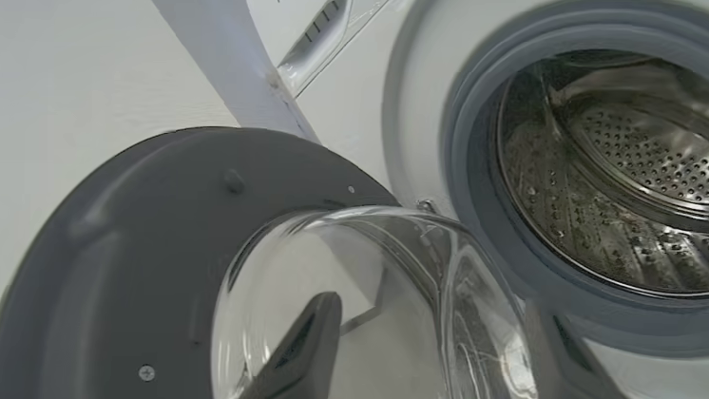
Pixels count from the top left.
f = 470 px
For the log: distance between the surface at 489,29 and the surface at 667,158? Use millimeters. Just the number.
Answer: 410
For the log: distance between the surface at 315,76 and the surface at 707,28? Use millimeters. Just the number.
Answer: 364
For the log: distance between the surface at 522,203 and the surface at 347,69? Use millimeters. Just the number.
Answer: 231
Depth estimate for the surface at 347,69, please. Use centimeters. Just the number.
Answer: 47.1
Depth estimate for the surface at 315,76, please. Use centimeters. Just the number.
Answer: 51.7
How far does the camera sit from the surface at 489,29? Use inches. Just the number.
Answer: 13.6
